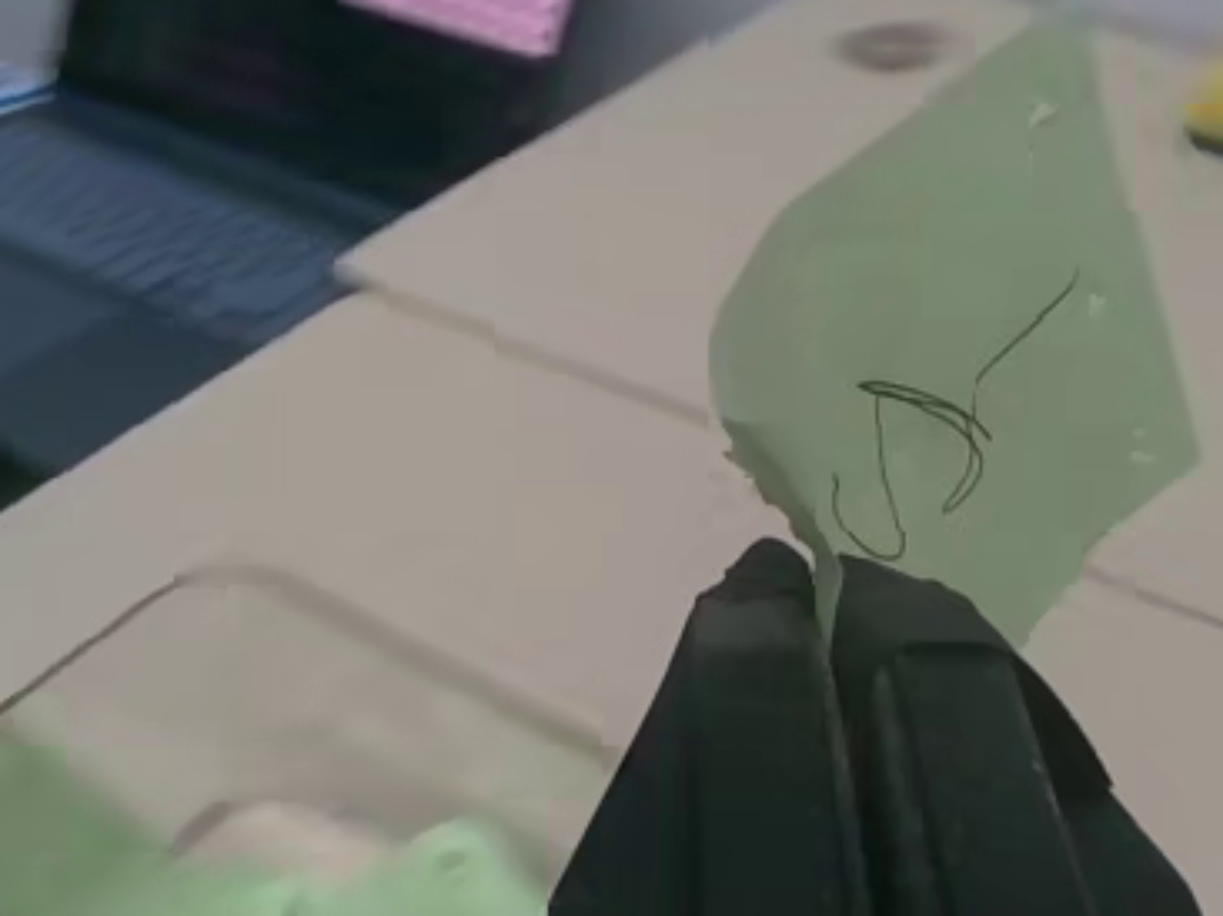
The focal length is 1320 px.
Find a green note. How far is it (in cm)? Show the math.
Location: (950, 392)
Edges: (845, 168), (1110, 525)
Span in the image = sqrt((1110 - 845)**2 + (525 - 168)**2) = 445 px
Physical span ~ 4.6 cm
Distance = focal length * physical span / span in the image = 1320 * 4.6 / 445 = 13.6 cm
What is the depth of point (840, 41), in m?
0.632
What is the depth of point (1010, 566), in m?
0.130
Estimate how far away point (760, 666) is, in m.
0.077
